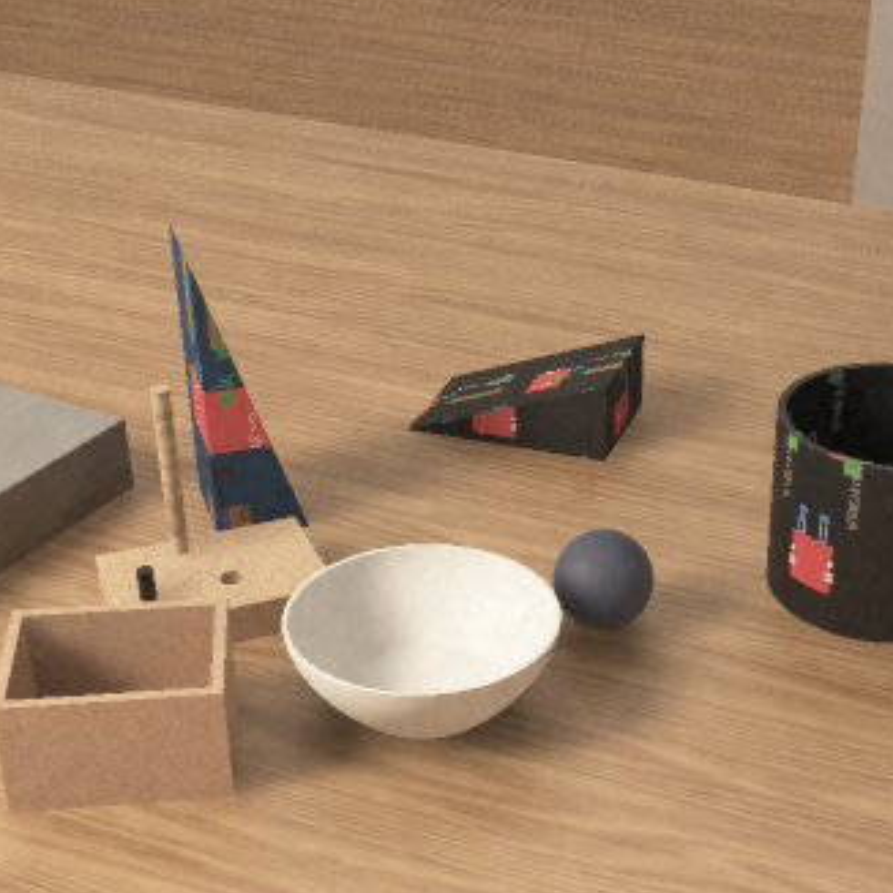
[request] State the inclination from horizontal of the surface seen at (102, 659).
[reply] approx. 90°
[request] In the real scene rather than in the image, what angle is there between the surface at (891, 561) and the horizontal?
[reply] approx. 89°
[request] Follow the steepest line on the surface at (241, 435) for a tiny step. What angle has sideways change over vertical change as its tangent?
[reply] approx. 0°
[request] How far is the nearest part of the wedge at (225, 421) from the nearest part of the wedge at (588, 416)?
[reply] approx. 6.4cm
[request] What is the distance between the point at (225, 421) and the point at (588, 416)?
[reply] approx. 15.9cm
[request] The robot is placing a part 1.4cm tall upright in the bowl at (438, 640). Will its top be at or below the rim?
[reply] yes
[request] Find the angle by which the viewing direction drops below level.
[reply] approx. 28°
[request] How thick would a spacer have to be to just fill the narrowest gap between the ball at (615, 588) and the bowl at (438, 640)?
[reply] approx. 1.6cm
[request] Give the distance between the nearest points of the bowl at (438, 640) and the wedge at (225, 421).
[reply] approx. 8.4cm
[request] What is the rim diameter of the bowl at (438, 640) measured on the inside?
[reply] approx. 9.1cm
